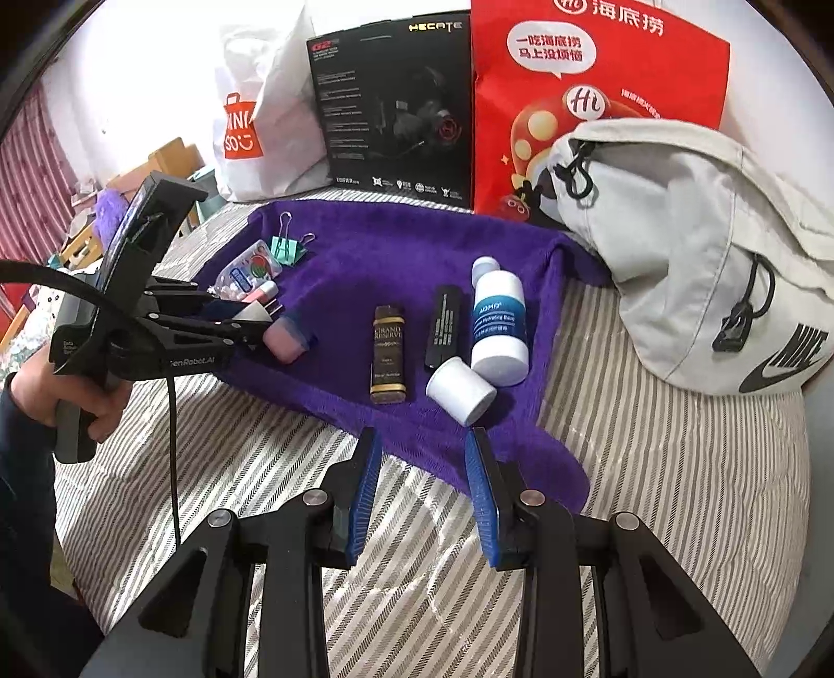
The white bottle at <499, 316> has a depth from the camera of nineteen centimetres.
In reality, the white bottle at <499, 316> is three centimetres wide.
The straight-line distance between the dark brown Grand Reserve lighter at <389, 323> and the white bottle at <499, 316> is eight centimetres.
